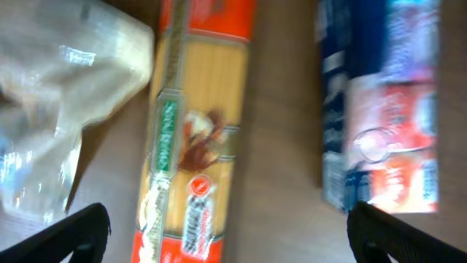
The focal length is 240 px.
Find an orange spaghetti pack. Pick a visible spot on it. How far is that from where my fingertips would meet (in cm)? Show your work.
Where the fingertips would meet: at (231, 216), depth: about 9.5 cm
Orange spaghetti pack: at (206, 25), depth: about 20.6 cm
Forward = object depth - fingertip depth = 20.6 - 9.5 = 11.1 cm
Right of the fingertips: about -2.3 cm
Down from the fingertips: about -12.6 cm
Straight-line distance = sqrt(forward^2 + right^2 + down^2) = sqrt(11.1^2 + (-2.3)^2 + (-12.6)^2) = 16.9 cm
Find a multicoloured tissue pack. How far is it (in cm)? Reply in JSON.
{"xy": [378, 33], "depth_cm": 17.4}
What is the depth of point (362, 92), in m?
0.180
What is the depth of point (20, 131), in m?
0.202
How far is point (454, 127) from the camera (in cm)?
23.9
